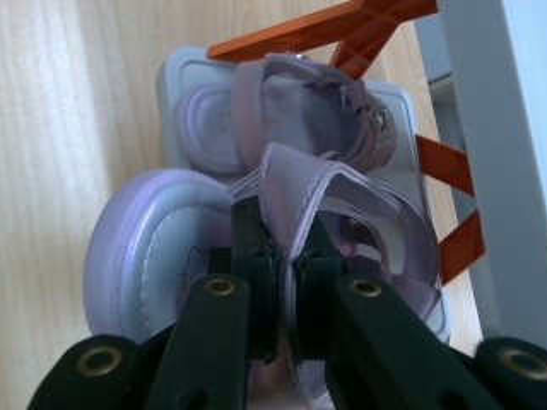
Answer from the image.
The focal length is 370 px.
**Where in the image do you see a lilac sandal, and how far from the camera (in m)? If something is missing from the image, reply skip.**
[158, 257], 0.107 m

**How far away from the viewer does the spot at [29, 270] sit, in m?**
0.164

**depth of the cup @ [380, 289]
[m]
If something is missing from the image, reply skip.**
skip

